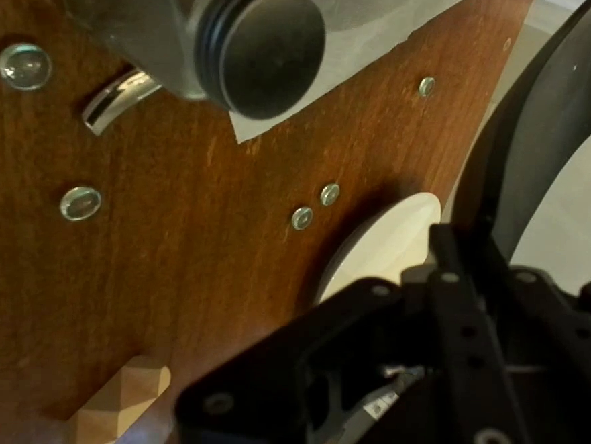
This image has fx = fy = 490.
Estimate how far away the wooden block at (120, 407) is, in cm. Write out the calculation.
Actual span: about 3.2 cm
Edges: (101, 387), (134, 422)
Span in the image = sqrt((134 - 101)^2 + (422 - 387)^2) = 48 px
Depth = focal length * actual span / span in the image = 490 * 3.2 / 48 = 32.7 cm
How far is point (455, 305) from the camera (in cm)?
10.9
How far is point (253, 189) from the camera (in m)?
0.341
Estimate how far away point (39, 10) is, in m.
0.188
